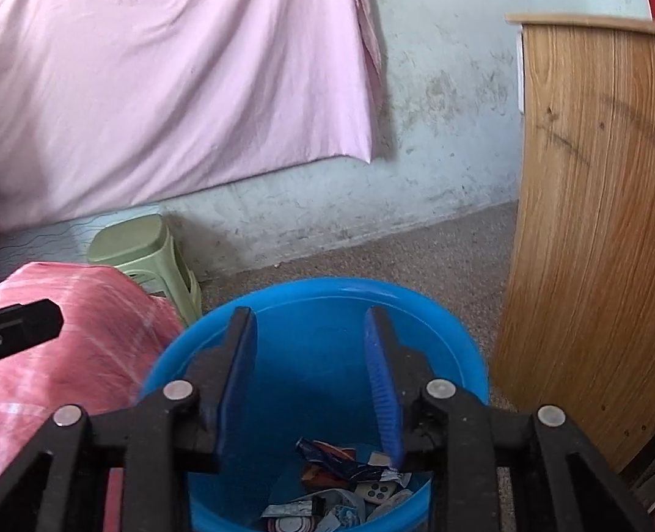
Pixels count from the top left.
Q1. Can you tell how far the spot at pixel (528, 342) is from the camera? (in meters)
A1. 0.589 m.

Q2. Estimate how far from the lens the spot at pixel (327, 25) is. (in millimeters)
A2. 875 mm, roughly.

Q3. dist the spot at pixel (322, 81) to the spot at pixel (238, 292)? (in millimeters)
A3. Roughly 686 mm.

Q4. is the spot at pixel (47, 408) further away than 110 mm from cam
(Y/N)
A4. Y

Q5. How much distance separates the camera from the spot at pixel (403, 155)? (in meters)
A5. Roughly 1.185 m from the viewpoint.

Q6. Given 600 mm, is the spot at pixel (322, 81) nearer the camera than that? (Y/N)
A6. N

